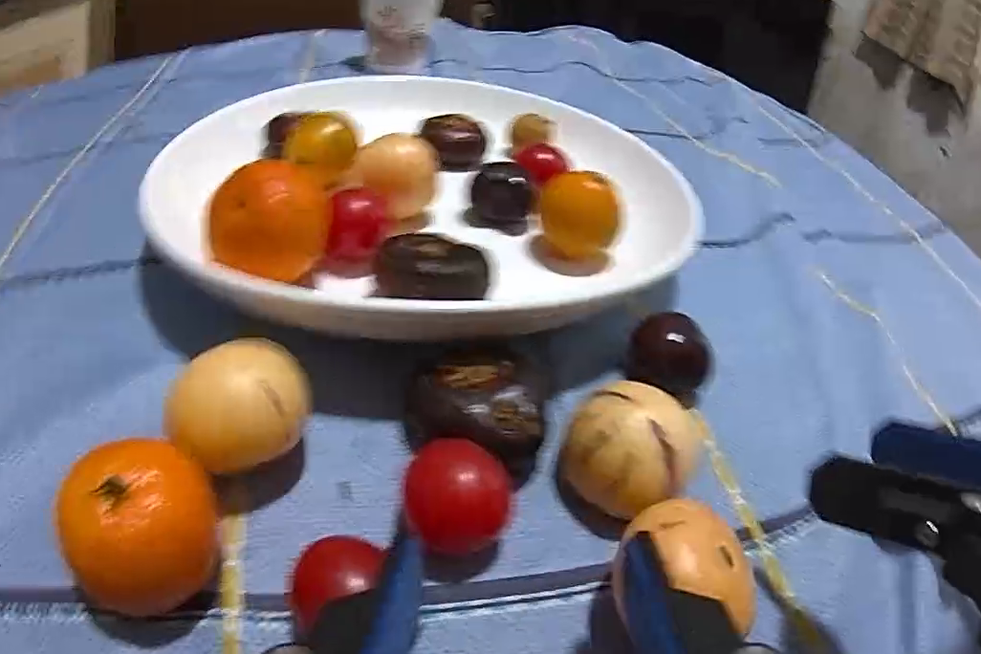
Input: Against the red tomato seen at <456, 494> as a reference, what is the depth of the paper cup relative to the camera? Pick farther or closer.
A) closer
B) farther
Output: B)
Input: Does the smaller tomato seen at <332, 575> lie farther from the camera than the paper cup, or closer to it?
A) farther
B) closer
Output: B)
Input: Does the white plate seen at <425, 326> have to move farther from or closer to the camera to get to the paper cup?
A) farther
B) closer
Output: A)
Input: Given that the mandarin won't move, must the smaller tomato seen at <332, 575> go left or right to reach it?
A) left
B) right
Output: A)
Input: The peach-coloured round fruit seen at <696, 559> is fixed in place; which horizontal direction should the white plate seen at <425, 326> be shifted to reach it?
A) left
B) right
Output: B)
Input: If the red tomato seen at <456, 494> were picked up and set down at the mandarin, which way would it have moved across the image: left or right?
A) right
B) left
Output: B)
